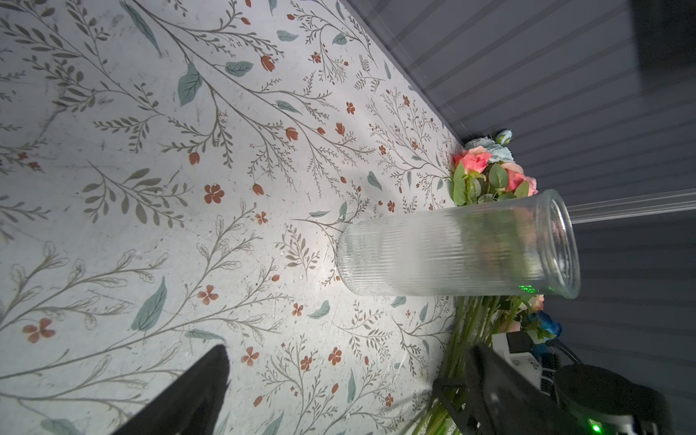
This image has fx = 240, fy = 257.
Is the horizontal gap from the bloom at <206, 295> to the right edge bigger than half the image width? -> yes
When adding a border on one side to centre the floral table cover at <211, 130>, which side gets the border, right or left? -> left
For the bloom at <206, 295> to come late in a sideways sweep across the picture, which side should the sweep start on, right or left? -> right
After a pan to centre the floral table cover at <211, 130> that goes twice as far as needed, on which side of centre does the floral table cover at <211, 130> end up, right or left? -> right
